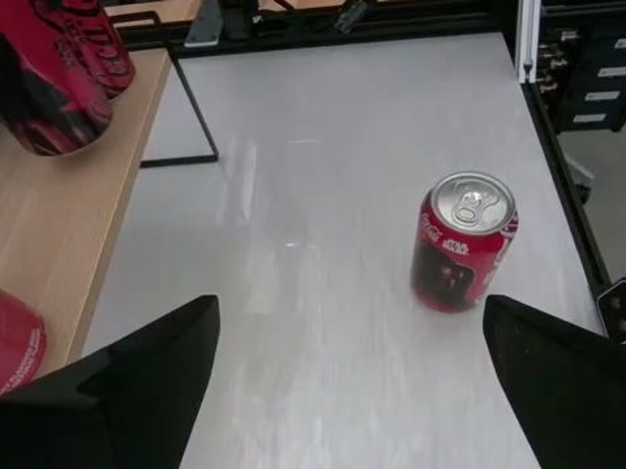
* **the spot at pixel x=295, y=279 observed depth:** 15.8 inches
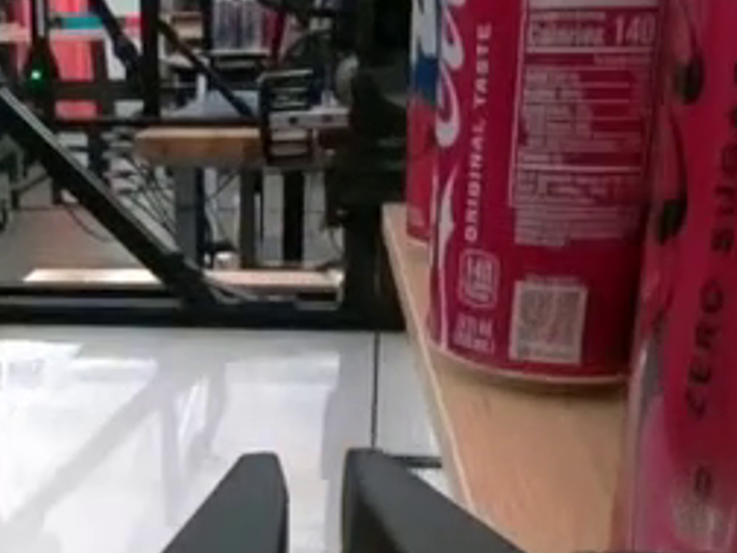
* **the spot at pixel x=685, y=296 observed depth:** 5.5 inches
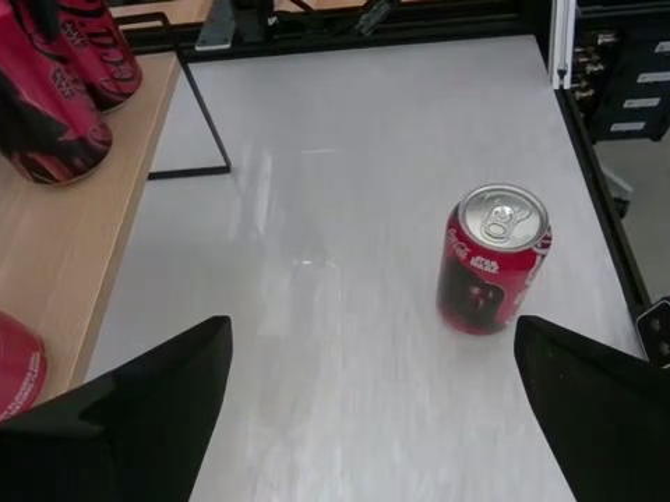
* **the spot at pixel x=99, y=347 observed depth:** 15.7 inches
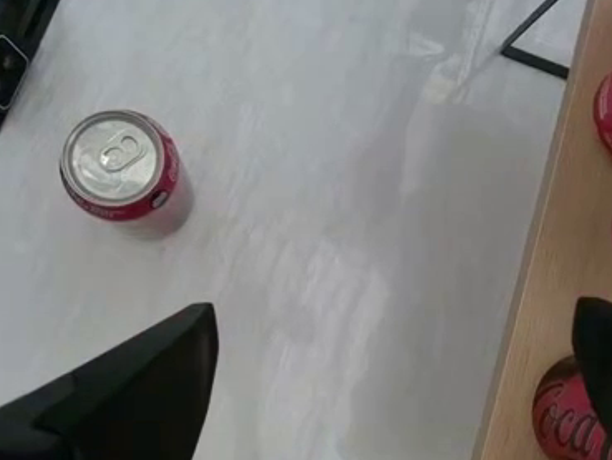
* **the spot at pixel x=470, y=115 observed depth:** 18.8 inches
